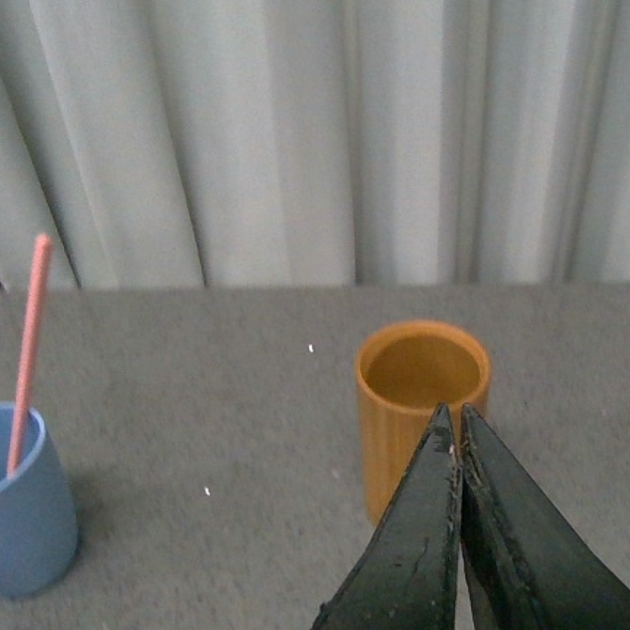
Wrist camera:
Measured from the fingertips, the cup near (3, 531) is 12.6 inches away.
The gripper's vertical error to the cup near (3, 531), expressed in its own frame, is 7.8 inches down.
